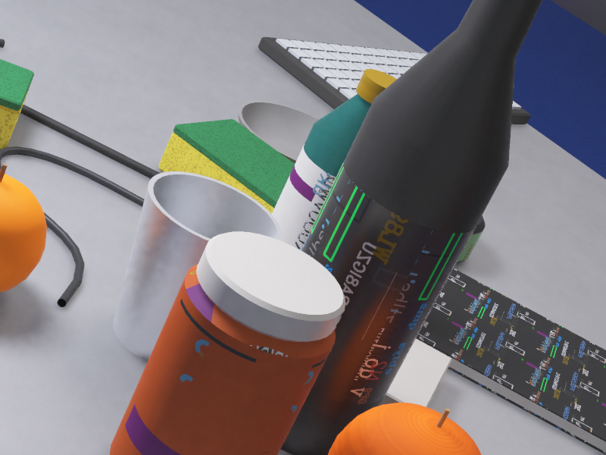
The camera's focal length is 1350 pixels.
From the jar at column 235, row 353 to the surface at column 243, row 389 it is two centimetres.
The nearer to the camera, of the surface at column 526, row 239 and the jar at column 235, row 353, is the jar at column 235, row 353.
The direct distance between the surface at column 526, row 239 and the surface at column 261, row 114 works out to twenty-five centimetres.
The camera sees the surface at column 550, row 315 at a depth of one hundred three centimetres.
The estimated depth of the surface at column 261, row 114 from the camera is one hundred nine centimetres.
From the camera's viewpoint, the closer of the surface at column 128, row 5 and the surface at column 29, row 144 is the surface at column 29, row 144.
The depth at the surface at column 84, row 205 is eighty-seven centimetres.
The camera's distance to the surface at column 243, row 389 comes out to fifty-nine centimetres.
